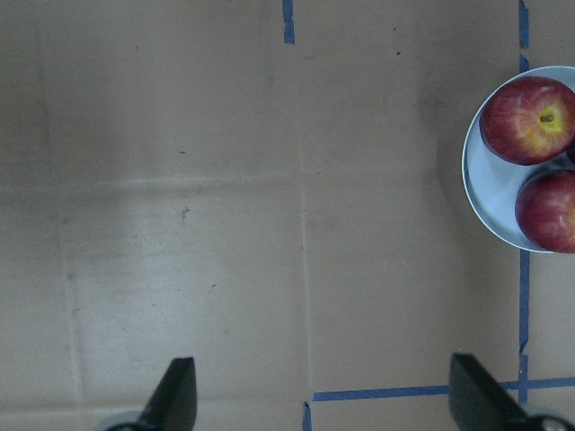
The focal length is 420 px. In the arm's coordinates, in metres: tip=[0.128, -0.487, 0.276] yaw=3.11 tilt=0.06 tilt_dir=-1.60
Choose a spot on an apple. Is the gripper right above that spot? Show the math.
Apple: pixel (527, 117)
Where the gripper would land: (302, 262)
Gap right in the picture ~ 0.192 m
Gap up in the picture ~ 0.132 m
Picture right, in the arm's axes = (cos(yaw), sin(yaw)) = (cos(3.11), sin(3.11)) = (-1.000, 0.032)
Picture up, in the arm's axes = (-sin(yaw), cos(yaw)) = (-0.032, -1.000)
Move = gap right * picture right + gap up * picture up = 0.192 * (-1.000, 0.032) + 0.132 * (-0.032, -1.000) = (-0.196, -0.126) m
Goal = tip + move = (0.128, -0.487) + (-0.196, -0.126) = (-0.068, -0.613) m
Length of the move = sqrt((-0.196)**2 + (-0.126)**2) = 0.233 m
Lined up (within 0.02 m)? 0.233 >= 0.02, so no
